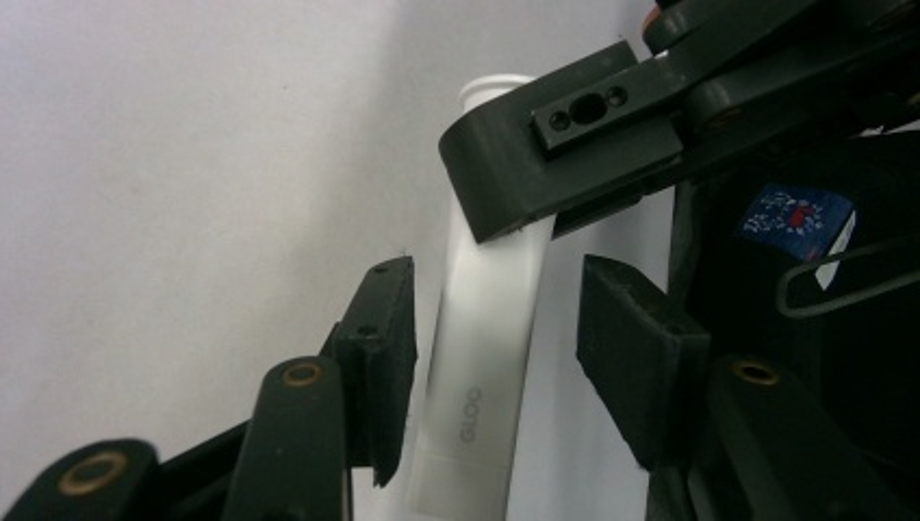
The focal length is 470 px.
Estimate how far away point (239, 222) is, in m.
0.154
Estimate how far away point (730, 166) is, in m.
0.123
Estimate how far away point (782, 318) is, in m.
0.232
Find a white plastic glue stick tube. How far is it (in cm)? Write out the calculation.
Position in the image: (467, 430)
Edges: (433, 355), (523, 369)
Size in the image = √((523 − 433)² + (369 − 355)²) = 91 px
Real size ≈ 1.8 cm
Depth = focal length × real size / size in the image = 470 × 1.8 / 91 = 9.3 cm
